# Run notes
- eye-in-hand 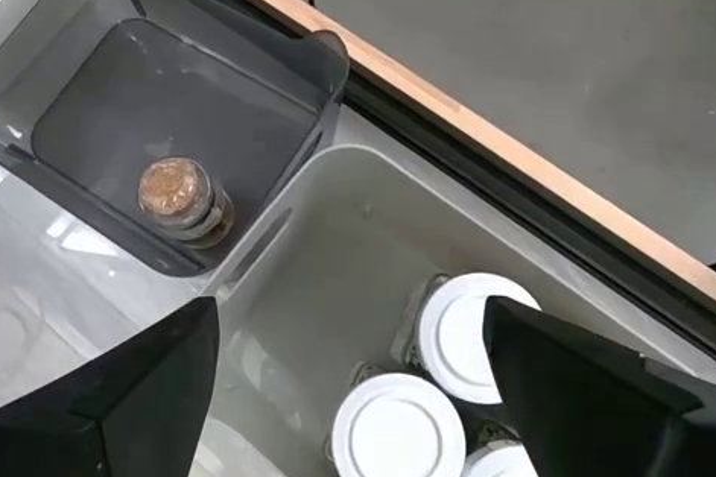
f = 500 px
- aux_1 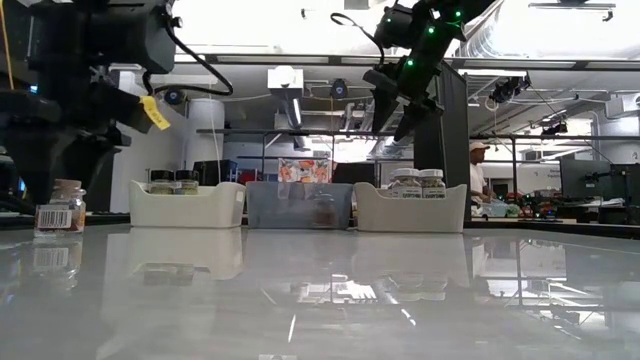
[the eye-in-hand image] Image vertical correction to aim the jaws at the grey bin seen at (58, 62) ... up
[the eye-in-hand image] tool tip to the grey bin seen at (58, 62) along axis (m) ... 0.26
